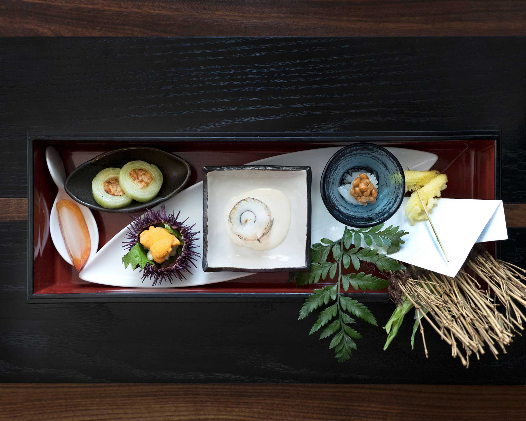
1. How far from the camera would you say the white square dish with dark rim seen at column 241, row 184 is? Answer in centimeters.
34.7 centimeters.
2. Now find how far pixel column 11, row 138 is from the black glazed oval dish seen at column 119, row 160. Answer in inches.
roughly 4.3 inches
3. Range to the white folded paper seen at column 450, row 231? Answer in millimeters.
Looks like 327 millimeters.
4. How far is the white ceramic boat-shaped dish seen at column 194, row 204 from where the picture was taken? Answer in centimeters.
About 35.9 centimeters from the camera.
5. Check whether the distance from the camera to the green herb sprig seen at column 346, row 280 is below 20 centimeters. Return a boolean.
false
